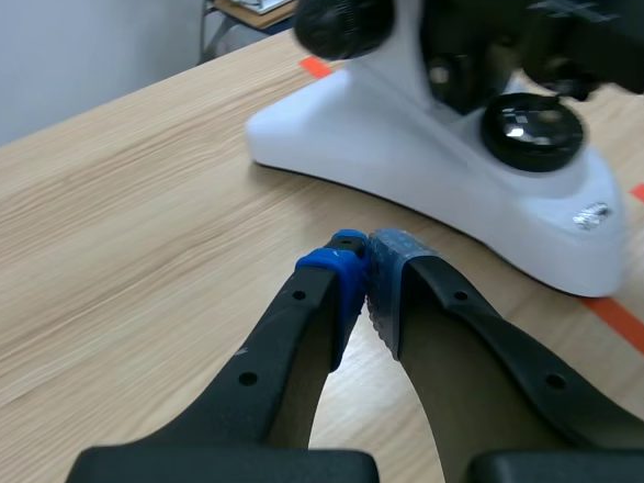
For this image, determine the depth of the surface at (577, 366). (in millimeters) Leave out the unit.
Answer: 261
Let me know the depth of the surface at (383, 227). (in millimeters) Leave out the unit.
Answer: 330
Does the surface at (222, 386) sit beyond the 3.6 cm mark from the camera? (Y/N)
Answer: Y
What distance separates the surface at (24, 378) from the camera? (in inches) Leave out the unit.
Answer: 10.8
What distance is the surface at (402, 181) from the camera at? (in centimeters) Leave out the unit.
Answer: 30.6
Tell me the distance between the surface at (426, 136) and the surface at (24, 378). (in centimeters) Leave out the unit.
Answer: 30.7
